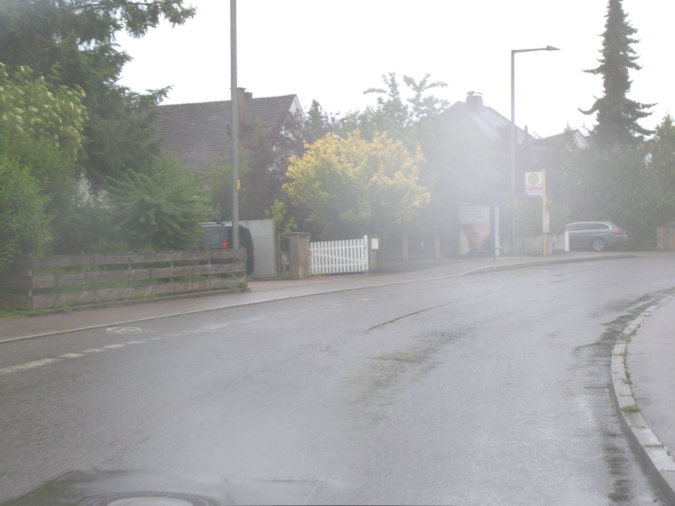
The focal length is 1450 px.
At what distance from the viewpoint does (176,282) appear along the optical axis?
27.4 metres

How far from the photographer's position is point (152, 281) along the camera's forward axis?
2665cm

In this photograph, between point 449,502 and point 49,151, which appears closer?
point 449,502

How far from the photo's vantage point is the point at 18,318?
68.6 feet

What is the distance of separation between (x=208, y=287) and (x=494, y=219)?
954 inches

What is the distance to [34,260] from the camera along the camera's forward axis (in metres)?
21.9

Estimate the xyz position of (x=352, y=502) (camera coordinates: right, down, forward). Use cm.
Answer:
(8, 137, 798)

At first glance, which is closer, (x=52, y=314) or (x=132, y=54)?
(x=52, y=314)

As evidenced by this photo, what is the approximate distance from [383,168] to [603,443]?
34712mm

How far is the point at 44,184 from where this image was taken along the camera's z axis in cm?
2257

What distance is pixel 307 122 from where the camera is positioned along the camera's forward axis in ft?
188

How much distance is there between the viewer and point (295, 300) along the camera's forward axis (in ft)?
92.3

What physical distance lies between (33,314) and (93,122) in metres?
5.80

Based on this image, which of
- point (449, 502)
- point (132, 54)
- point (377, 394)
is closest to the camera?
point (449, 502)

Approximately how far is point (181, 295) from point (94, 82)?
4.97 meters

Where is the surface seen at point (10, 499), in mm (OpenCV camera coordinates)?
(-1749, 1310, 7729)

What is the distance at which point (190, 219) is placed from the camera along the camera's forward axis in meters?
28.8

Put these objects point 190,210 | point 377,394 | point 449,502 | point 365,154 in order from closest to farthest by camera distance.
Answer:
point 449,502 → point 377,394 → point 190,210 → point 365,154

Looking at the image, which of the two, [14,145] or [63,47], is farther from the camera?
[63,47]

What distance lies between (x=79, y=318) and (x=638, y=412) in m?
11.7

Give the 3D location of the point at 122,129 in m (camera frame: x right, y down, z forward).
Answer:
(-4.35, -2.49, 29.33)

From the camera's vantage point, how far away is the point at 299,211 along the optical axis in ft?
188

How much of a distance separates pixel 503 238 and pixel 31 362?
37.7 metres
